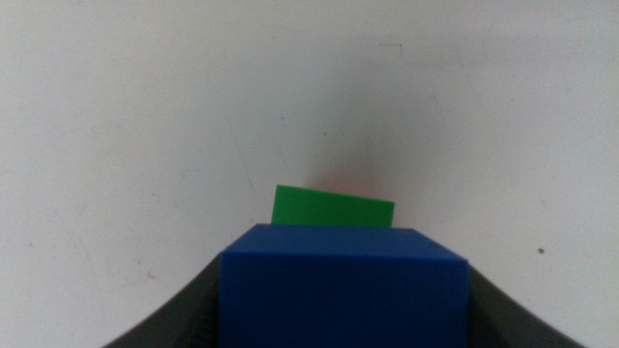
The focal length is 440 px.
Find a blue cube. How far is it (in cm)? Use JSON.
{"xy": [327, 286], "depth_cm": 11.4}
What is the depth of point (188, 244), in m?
0.284
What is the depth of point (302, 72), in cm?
29.0
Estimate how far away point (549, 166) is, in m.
0.278
